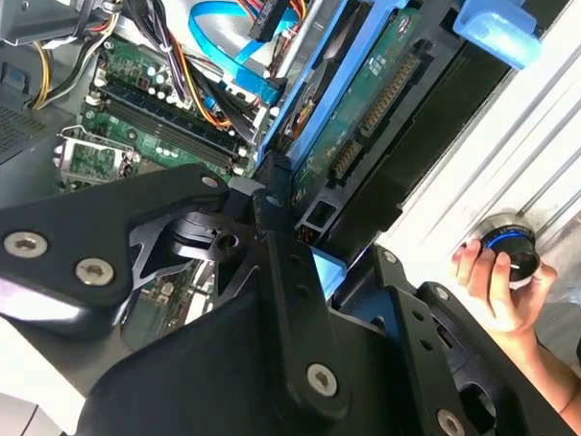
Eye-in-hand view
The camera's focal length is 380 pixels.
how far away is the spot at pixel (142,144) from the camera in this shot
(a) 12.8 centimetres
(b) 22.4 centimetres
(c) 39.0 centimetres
c

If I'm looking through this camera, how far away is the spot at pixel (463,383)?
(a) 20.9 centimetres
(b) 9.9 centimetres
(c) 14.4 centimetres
b

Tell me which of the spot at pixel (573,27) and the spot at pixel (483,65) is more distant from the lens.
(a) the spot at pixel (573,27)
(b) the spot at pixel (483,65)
a

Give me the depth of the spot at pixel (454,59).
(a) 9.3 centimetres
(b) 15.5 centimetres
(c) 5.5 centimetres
a

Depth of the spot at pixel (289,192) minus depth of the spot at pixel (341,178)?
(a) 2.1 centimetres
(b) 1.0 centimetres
a

